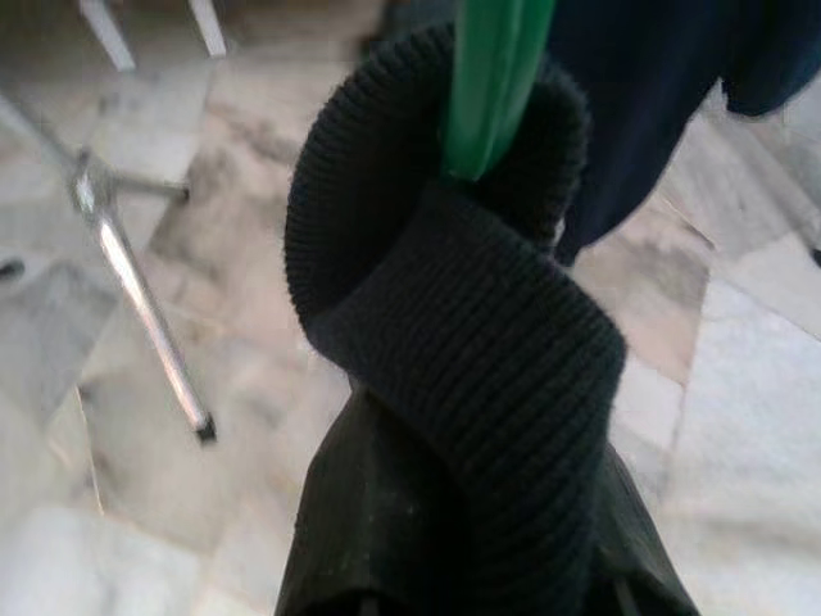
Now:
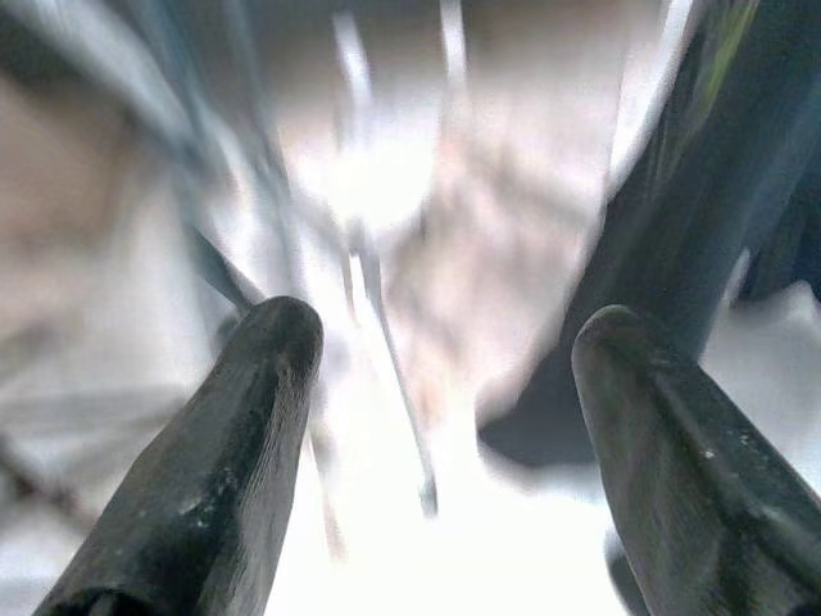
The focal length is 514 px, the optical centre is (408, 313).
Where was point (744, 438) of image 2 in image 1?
on the gripper
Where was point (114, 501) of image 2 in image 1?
on the gripper
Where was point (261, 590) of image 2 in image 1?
on the gripper
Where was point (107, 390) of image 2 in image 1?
out of view
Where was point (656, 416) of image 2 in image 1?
on the gripper
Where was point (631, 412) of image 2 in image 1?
on the gripper
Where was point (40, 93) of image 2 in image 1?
out of view
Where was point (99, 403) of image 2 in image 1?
out of view
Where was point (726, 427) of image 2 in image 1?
on the gripper
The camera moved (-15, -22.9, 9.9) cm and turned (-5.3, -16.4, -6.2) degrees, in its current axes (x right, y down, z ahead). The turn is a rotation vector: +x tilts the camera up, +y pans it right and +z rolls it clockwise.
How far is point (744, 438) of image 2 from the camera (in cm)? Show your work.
Match in image 1: it moves with the camera, so can't triangulate
Estimated depth ≈ 6.3 cm
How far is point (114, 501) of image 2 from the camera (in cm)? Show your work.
Match in image 1: it moves with the camera, so can't triangulate
Estimated depth ≈ 6.1 cm
